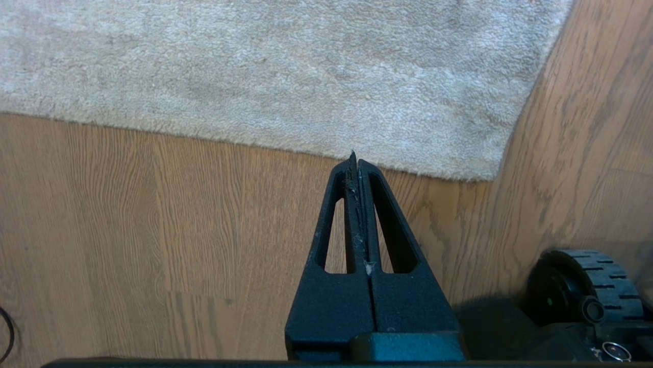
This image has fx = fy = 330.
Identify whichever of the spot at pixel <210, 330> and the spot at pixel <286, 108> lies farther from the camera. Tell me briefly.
Farther: the spot at pixel <210, 330>
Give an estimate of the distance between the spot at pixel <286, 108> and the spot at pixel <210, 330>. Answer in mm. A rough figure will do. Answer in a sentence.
It comes to 435 millimeters.
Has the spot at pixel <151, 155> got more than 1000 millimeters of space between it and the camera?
no
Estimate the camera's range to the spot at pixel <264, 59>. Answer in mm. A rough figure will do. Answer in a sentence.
The depth is 410 millimeters.
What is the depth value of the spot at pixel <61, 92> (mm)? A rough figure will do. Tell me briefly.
Around 437 millimeters.
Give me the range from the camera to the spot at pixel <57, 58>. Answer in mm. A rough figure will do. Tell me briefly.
419 millimeters.
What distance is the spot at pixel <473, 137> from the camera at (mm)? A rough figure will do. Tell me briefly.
Maybe 413 millimeters.
